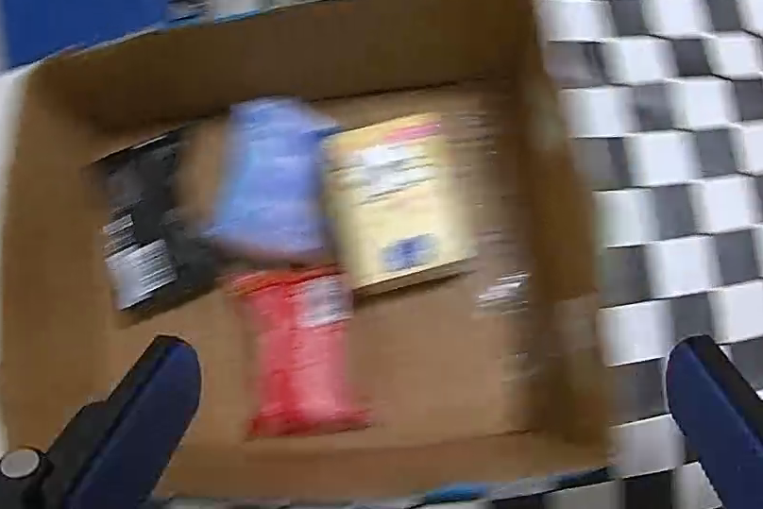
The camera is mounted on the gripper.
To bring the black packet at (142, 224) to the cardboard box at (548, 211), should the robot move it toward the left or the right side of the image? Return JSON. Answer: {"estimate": "right"}
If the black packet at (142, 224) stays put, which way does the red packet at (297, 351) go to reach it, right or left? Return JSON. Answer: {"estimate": "left"}
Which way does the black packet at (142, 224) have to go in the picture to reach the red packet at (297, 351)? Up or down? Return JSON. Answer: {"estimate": "down"}
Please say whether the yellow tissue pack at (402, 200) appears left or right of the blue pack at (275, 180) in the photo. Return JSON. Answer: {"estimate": "right"}
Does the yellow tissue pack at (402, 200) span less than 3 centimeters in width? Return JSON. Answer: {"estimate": false}
